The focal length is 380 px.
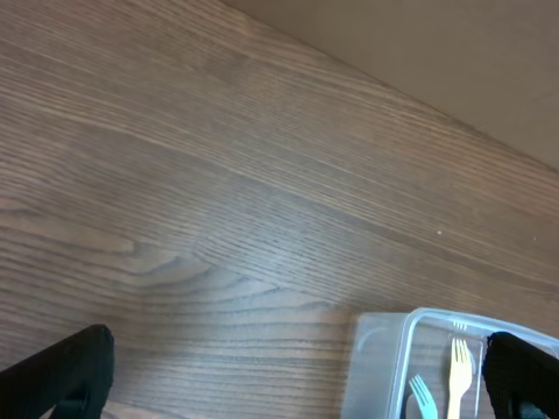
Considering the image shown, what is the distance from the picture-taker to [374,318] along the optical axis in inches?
14.69

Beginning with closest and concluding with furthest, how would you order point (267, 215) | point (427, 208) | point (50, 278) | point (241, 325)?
1. point (50, 278)
2. point (241, 325)
3. point (267, 215)
4. point (427, 208)

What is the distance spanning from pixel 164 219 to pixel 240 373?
14.9cm

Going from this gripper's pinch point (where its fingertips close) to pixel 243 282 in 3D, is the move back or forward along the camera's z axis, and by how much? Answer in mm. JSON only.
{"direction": "forward", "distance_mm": 250}

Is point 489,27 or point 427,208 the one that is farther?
point 427,208

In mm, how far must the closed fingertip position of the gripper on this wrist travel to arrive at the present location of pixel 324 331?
279

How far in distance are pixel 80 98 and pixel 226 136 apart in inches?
4.96

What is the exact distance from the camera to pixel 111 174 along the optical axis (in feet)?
1.077

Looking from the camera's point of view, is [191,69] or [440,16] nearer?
[440,16]

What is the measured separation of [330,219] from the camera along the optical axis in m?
0.380

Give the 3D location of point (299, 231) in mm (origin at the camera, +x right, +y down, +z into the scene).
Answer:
(20, 21, 369)

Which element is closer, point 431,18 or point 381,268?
point 431,18

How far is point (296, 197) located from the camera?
373 mm

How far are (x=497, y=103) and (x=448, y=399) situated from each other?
0.322 meters

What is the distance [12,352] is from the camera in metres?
0.287

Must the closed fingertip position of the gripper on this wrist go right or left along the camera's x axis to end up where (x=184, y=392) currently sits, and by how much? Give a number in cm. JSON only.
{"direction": "left", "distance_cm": 8.3}

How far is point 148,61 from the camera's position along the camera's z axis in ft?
1.161

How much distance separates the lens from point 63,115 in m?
0.325

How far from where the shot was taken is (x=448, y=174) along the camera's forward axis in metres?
0.435

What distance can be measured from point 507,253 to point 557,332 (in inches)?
4.73

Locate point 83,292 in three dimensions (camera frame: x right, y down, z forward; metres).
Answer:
(-0.155, 0.066, 0.307)

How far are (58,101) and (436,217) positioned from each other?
15.22 inches

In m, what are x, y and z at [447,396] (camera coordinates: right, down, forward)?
(0.177, 0.196, 0.383)

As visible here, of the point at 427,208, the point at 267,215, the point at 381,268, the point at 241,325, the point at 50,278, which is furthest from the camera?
the point at 427,208

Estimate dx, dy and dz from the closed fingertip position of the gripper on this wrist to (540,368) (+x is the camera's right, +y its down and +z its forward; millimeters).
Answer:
(47, -3, -24)

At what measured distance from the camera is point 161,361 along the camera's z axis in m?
0.314

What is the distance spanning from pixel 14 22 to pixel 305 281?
33.5 centimetres
